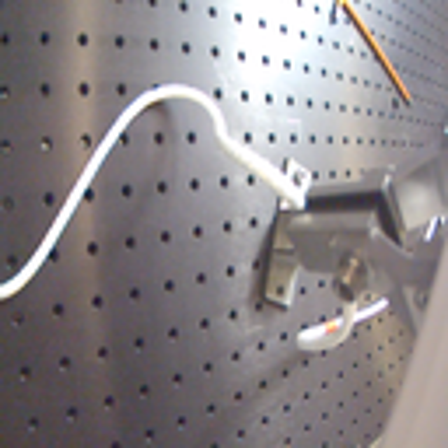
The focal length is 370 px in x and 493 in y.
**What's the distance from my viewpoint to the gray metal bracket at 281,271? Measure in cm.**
~29.4 cm

